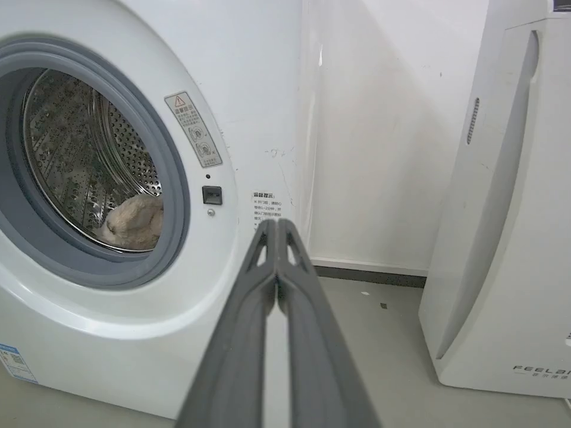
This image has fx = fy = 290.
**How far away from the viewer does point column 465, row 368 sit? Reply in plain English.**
Point column 465, row 368 is at a depth of 59.8 centimeters.

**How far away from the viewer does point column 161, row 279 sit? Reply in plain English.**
Point column 161, row 279 is at a depth of 41.2 centimeters.

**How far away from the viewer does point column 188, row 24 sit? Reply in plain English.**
Point column 188, row 24 is at a depth of 24.9 centimeters.

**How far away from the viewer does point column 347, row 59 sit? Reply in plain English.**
Point column 347, row 59 is at a depth of 71.9 centimeters.

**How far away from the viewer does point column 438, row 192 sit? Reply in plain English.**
Point column 438, row 192 is at a depth of 81.3 centimeters.

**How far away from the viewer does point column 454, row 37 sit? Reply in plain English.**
Point column 454, row 37 is at a depth of 66.5 centimeters.

